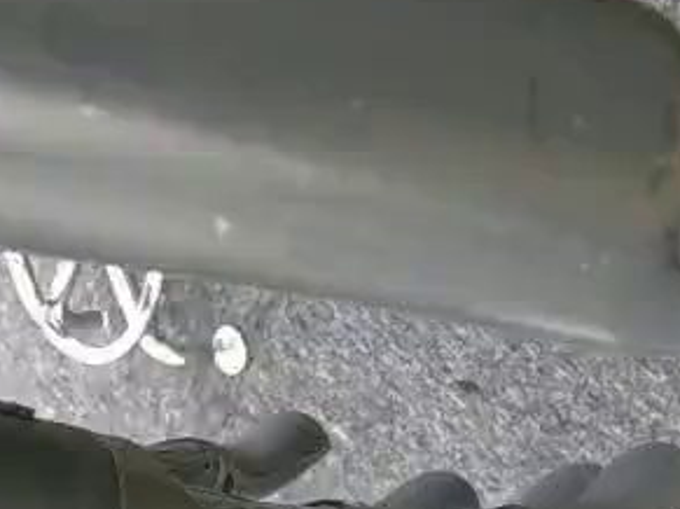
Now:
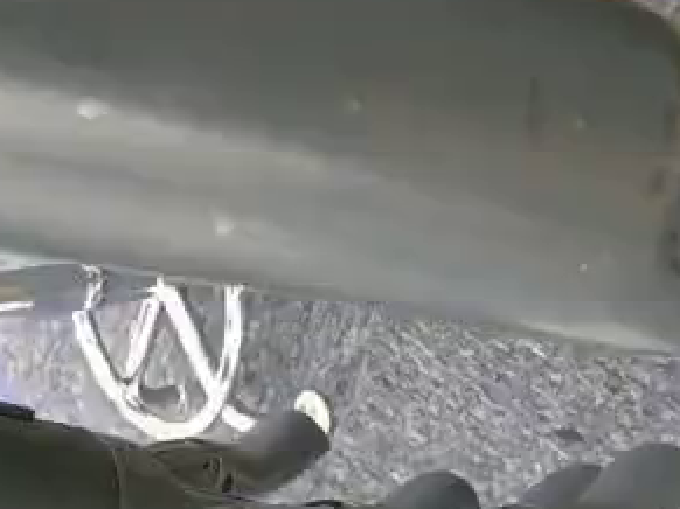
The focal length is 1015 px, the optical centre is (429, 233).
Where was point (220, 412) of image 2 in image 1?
[139, 340]
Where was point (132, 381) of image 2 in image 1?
[56, 303]
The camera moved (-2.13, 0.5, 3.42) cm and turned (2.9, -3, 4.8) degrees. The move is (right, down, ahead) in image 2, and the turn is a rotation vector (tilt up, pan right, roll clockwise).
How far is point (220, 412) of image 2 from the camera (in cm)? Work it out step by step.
Same point in image 1: (139, 340)
Lens distortion: small
Without the rotation = (139, 340) rotated by (-2.9, 3, -4.8) degrees = (206, 412)
Shift in x = 206 - 220 = -14 px
Pixels from centre = 206 - 429 = -223 px
Depth = (focal length × move right - pixels from centre × move ahead) / shift = (1015 × (-2.13) - (-223) × 3.42) / (-14) = (-2161.95 - (-762.66)) / (-14) = -1399.29 / (-14) = 99.9 cm
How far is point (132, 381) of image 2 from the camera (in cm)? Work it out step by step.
Same point in image 1: (56, 303)
Lens distortion: small
Without the rotation = (56, 303) rotated by (-2.9, 3, -4.8) degrees = (122, 382)
Shift in x = 122 - 132 = -10 px
Pixels from centre = 122 - 429 = -307 px
Depth = (focal length × move right - pixels from centre × move ahead) / shift = (1015 × (-2.13) - (-307) × 3.42) / (-10) = (-2161.95 - (-1049.94)) / (-10) = -1112.01 / (-10) = 111.2 cm
